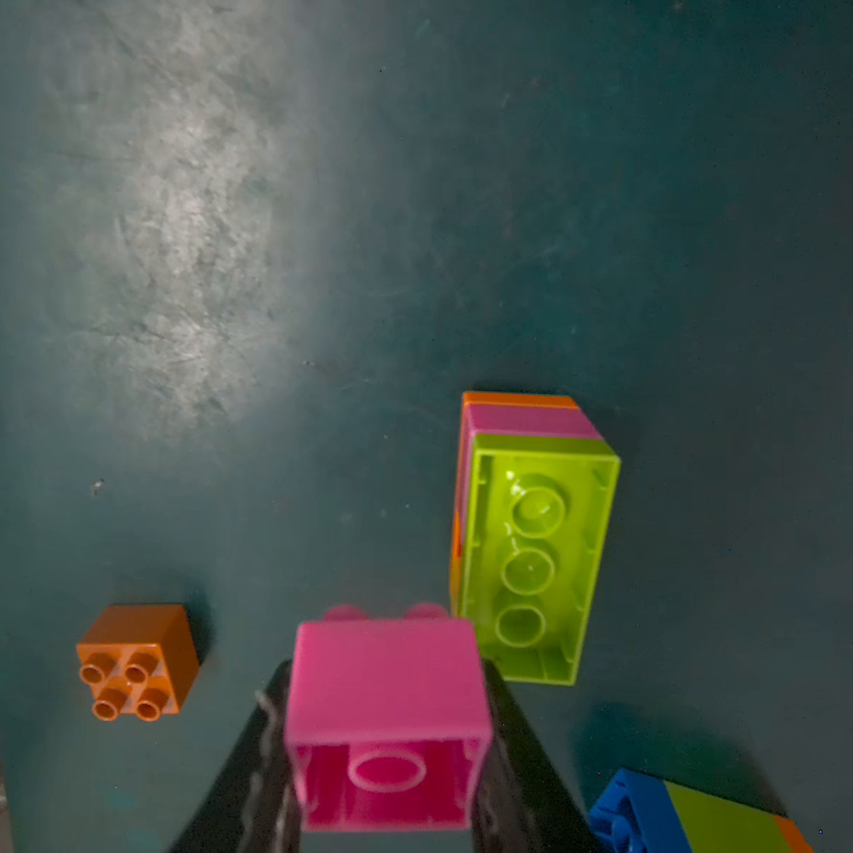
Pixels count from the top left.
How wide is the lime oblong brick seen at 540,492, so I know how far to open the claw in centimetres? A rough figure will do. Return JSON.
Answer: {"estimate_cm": 3}
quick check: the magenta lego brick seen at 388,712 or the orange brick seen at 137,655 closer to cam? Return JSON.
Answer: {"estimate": "magenta lego brick"}
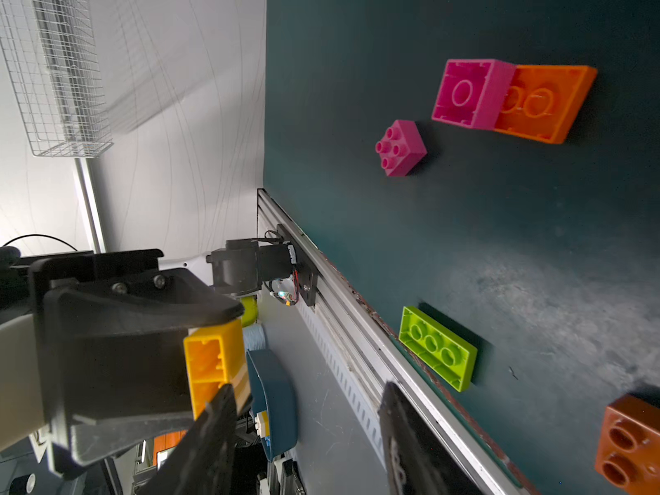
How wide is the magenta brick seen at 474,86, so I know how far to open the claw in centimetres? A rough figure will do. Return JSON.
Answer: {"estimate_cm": 4}
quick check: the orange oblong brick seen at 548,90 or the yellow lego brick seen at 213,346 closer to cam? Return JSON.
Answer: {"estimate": "yellow lego brick"}
